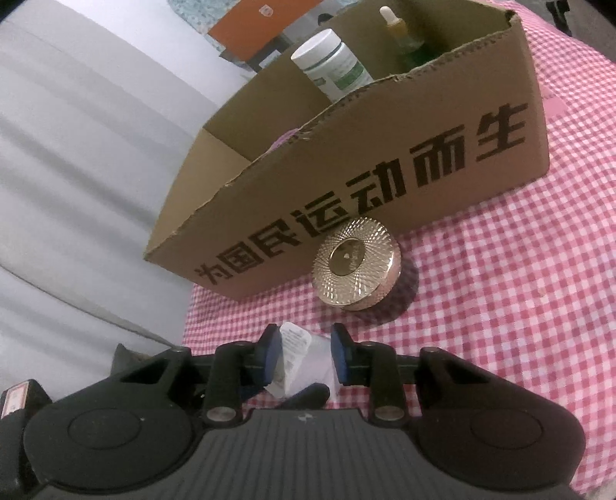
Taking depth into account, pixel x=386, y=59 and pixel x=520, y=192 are 210 mm apart.
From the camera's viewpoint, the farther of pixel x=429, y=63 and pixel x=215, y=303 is pixel x=215, y=303.
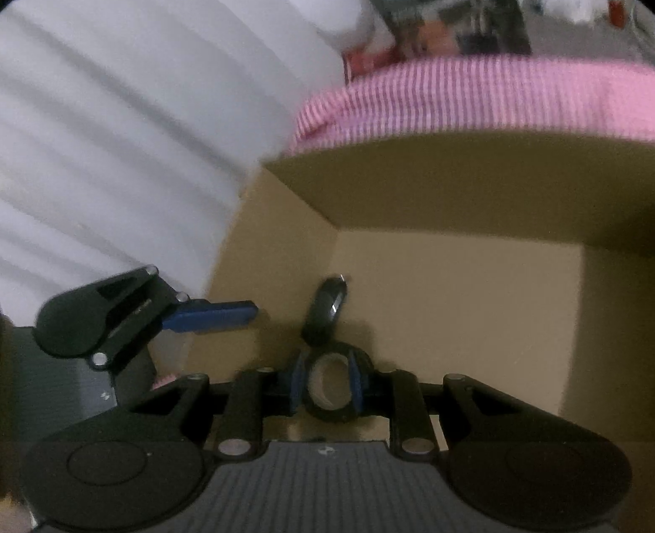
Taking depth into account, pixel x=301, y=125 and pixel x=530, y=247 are 304 mm apart.
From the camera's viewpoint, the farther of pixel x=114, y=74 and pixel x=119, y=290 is pixel x=114, y=74.
